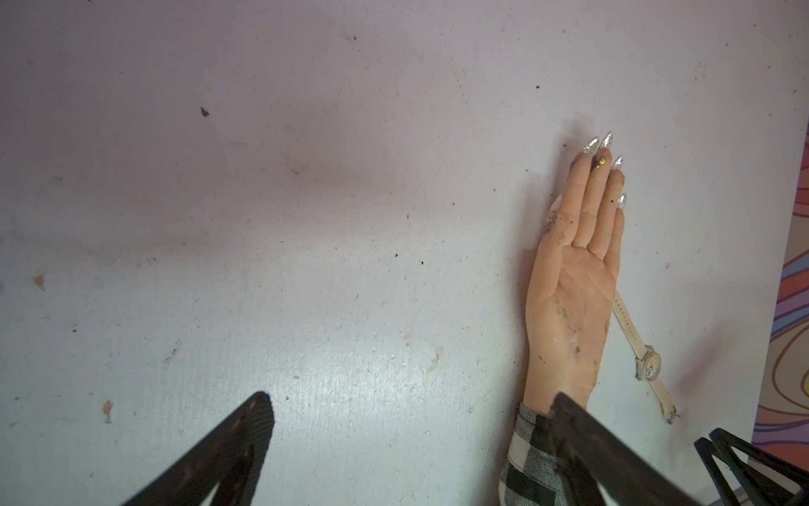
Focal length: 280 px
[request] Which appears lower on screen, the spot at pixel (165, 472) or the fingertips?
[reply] The spot at pixel (165, 472)
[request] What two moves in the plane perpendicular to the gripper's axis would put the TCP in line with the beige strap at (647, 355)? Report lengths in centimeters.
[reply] 26.3 cm to the right / 14.5 cm down
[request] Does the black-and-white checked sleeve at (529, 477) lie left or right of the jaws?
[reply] Right
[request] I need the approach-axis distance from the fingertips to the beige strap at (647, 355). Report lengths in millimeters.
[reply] 161 mm
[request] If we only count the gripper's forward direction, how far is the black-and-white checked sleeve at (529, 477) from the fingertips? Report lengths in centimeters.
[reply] 5.0 cm
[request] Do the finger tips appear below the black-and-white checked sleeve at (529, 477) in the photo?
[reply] No
